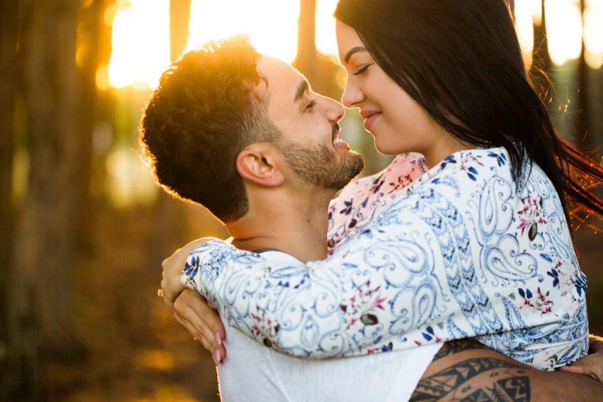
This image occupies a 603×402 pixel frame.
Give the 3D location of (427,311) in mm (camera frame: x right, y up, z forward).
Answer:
(352, -309, 1801)

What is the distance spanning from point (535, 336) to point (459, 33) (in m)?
1.07

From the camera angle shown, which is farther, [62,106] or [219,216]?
[62,106]

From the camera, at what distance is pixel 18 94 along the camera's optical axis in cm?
698

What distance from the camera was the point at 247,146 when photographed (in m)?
2.51

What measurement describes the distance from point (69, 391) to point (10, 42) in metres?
6.21

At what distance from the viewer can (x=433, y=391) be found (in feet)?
6.02

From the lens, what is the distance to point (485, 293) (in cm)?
189

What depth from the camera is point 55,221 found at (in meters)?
7.35

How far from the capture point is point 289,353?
5.86ft

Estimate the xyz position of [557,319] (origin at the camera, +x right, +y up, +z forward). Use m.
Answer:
(0.80, -0.37, 2.01)

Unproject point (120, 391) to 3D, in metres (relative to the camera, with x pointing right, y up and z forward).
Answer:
(-2.10, -2.22, 7.57)

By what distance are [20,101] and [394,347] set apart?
6.18 metres

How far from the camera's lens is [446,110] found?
92.1 inches

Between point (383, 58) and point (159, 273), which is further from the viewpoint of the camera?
point (159, 273)

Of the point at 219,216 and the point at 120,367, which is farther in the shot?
the point at 120,367

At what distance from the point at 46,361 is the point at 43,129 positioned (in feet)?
9.06

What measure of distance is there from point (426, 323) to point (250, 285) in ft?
1.70

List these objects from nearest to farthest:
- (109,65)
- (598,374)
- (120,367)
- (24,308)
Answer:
(598,374)
(24,308)
(120,367)
(109,65)

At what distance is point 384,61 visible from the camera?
2380 mm

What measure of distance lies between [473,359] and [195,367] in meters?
7.41

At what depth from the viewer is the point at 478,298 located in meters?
1.89

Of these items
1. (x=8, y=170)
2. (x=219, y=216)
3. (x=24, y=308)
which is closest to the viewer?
(x=219, y=216)
